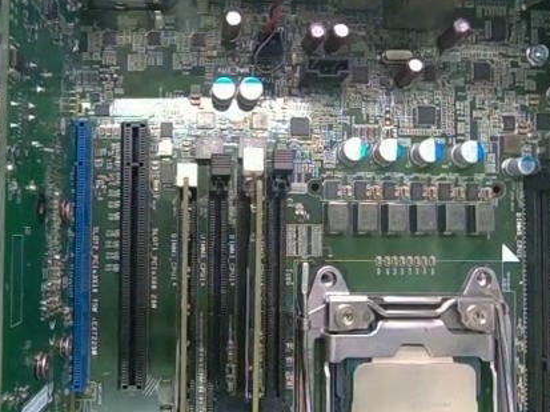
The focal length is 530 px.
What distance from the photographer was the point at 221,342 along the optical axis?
0.591 ft

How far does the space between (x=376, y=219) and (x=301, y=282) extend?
34mm

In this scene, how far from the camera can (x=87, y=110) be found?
18.1cm

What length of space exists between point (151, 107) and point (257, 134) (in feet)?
0.127

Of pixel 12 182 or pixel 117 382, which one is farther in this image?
pixel 117 382

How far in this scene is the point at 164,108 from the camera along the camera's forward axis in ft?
0.604

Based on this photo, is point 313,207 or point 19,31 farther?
point 313,207

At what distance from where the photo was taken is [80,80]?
0.593 ft

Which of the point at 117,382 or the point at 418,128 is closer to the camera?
the point at 117,382

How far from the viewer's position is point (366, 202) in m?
0.191

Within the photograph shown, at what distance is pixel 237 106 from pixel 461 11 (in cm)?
9.0

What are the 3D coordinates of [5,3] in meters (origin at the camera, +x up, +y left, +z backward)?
(0.045, 0.059, -0.110)

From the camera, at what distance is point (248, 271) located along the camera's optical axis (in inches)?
7.07

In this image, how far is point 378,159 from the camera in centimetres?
19.0

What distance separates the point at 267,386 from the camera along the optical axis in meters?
0.179

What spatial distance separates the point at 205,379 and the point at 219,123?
0.292 feet

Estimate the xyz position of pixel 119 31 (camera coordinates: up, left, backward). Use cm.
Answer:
(6.2, 5.5, -18.4)

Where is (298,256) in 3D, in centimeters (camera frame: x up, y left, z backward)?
(-1.8, -0.8, -18.7)

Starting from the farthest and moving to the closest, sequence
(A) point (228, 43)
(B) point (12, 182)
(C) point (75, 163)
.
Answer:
1. (A) point (228, 43)
2. (C) point (75, 163)
3. (B) point (12, 182)

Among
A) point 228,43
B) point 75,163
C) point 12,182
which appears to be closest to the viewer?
point 12,182

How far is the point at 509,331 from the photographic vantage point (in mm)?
197

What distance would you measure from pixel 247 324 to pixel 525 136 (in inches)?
4.80
